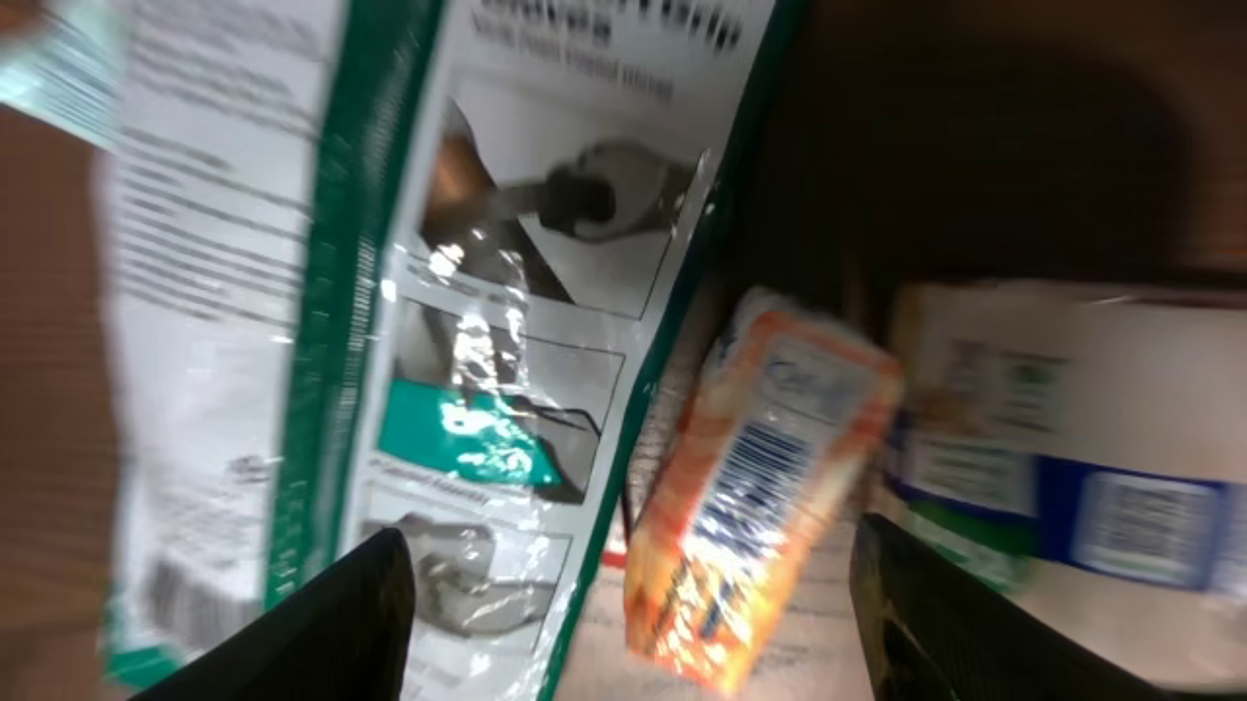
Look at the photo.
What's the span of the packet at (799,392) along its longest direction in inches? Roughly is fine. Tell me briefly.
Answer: Best guess, 3 inches.
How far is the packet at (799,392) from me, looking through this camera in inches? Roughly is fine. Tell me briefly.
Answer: Close to 4 inches.
